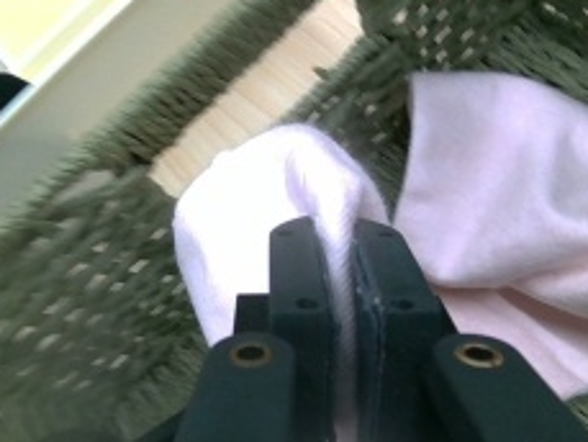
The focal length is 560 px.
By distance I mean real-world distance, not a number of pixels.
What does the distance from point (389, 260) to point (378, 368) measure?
0.019 m

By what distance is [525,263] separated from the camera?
0.172m

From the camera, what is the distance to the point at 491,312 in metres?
0.191

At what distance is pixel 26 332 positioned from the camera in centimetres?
16.1

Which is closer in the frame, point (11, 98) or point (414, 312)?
point (414, 312)

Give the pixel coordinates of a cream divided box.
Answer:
(73,1)

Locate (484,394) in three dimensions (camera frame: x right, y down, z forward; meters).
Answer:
(0.022, 0.020, 0.064)

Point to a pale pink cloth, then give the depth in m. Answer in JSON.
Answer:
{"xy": [519, 194], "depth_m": 0.177}

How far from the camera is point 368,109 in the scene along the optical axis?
20.6cm

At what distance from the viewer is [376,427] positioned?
0.082 meters

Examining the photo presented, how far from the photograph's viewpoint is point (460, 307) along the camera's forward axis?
193 millimetres

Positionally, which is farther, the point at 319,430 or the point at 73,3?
the point at 73,3

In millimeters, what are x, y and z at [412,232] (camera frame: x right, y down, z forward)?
(39, 4, 185)

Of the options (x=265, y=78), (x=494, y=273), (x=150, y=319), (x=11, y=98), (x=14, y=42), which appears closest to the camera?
(x=494, y=273)

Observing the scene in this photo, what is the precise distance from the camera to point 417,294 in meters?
0.082

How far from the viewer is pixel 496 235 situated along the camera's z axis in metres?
0.177

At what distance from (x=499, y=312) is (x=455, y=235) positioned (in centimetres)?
3.2

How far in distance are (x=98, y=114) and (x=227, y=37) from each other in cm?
12.0

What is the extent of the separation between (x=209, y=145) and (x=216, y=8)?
63mm
